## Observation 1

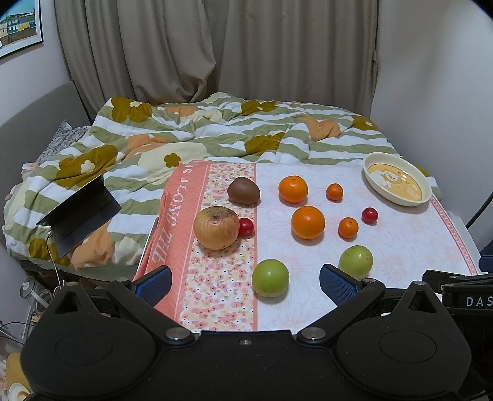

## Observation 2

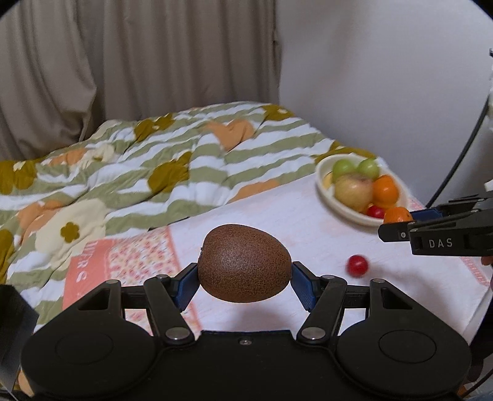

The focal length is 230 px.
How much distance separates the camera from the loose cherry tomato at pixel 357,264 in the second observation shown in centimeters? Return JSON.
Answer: {"result_cm": 28.0}
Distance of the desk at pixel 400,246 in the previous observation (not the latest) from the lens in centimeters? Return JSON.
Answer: {"result_cm": 36.1}
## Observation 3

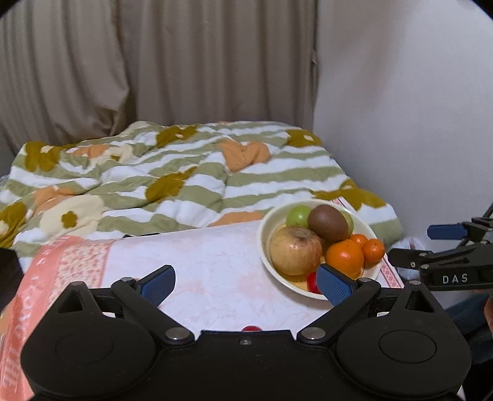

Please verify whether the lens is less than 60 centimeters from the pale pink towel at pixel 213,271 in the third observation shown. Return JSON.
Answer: {"result": true}
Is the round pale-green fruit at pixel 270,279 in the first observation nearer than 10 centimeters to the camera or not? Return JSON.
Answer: {"result": false}
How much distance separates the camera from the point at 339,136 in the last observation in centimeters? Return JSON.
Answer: {"result_cm": 107.8}
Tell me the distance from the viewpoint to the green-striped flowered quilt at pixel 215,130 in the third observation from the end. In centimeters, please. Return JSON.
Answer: {"result_cm": 100.8}
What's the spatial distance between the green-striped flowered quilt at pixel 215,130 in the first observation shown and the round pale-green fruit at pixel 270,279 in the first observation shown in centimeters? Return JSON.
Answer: {"result_cm": 88.0}
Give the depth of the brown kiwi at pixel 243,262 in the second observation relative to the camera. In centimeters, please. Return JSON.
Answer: {"result_cm": 13.0}
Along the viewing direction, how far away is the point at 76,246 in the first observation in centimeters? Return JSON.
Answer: {"result_cm": 62.1}
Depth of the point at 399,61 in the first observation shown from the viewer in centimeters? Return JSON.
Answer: {"result_cm": 87.6}
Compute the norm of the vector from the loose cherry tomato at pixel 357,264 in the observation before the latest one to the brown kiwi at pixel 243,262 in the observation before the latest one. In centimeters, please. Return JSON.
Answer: {"result_cm": 21.7}
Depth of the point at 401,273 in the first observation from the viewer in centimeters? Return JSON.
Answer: {"result_cm": 32.2}
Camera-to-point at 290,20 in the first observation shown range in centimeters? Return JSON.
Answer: {"result_cm": 102.3}
